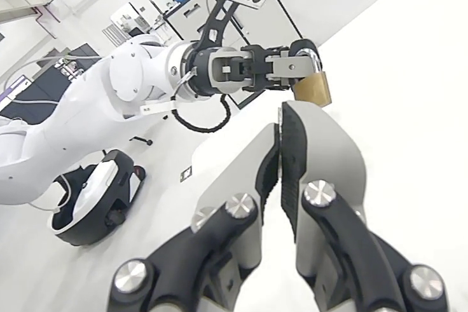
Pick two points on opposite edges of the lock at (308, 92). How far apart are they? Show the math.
True size ≈ 3.6 cm
Endpoints: (294, 95), (329, 88)
Size in the image = √((329 − 294)² + (95 − 88)²) = 36 px
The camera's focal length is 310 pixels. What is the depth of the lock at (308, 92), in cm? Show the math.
Depth = focal length × true size / size in the image = 310 × 3.6 / 36 = 31.0 cm
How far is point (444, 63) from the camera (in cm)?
39.4
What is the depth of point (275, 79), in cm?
31.6
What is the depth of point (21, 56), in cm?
565.9
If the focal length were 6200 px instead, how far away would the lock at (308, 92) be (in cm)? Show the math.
Depth = focal length × true size / size in the image = 6200 × 3.6 / 36 = 620.0 cm
